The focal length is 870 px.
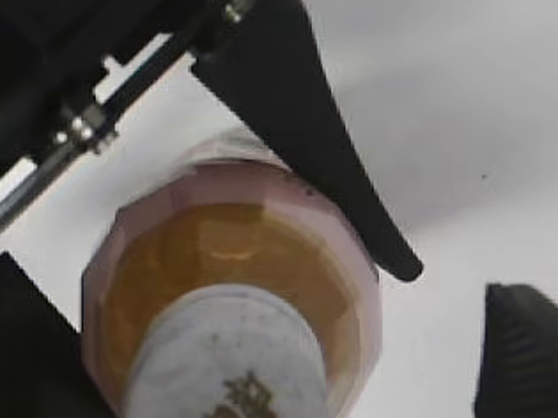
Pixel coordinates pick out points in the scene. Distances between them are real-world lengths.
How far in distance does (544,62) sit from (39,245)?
8.35 inches

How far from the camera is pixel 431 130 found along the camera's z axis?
34.3 centimetres

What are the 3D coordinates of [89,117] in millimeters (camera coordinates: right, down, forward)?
(-35, -17, 158)

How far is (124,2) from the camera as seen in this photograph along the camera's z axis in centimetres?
16.4

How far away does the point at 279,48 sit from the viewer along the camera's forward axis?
0.176 m

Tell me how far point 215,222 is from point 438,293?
203mm

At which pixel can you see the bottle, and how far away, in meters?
[218, 259], 0.160 meters

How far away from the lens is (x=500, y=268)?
349 mm

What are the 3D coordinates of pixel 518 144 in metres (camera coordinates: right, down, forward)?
(0.094, -0.026, 0.344)

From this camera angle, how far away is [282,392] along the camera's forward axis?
0.123 meters

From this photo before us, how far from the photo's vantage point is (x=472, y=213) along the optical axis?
1.137ft

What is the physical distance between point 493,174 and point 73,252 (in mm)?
170

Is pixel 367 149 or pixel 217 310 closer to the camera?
pixel 217 310

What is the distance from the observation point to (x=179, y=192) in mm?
174

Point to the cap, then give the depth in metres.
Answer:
(229, 401), 0.122 metres

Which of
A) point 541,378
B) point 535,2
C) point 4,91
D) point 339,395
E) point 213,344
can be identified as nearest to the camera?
point 541,378

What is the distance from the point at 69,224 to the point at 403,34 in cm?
15.2

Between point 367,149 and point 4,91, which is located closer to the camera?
point 4,91

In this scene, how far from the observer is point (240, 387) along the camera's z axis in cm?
12.2
